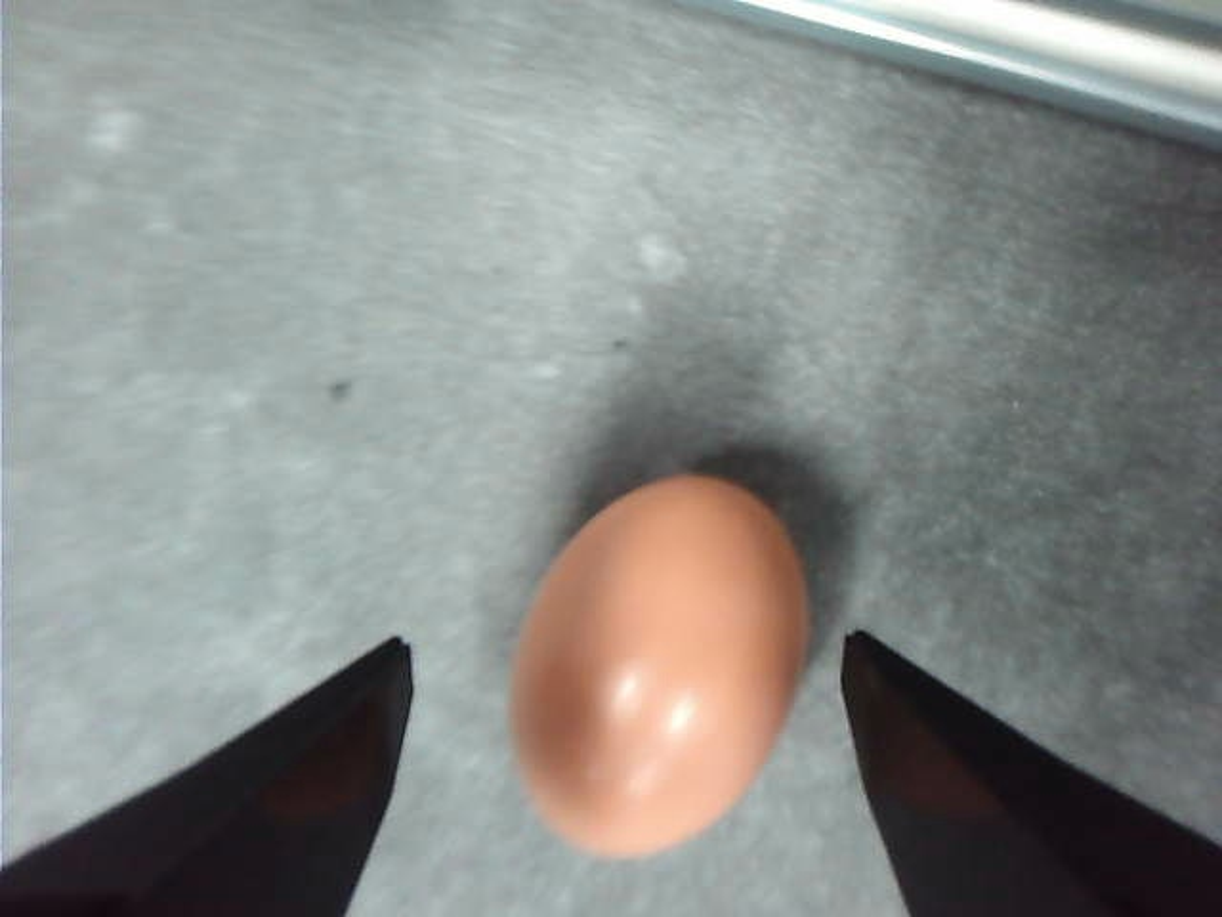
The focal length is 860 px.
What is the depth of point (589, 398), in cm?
16.5
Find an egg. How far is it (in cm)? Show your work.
Position in the image: (659, 660)
Endpoints: (576, 845), (738, 485)
Size in the image = √((738 - 576)² + (845 - 485)²) = 395 px
True size ≈ 5.9 cm
Depth = focal length · true size / size in the image = 860 · 5.9 / 395 = 12.8 cm
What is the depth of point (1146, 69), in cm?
12.6
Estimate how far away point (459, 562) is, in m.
0.166
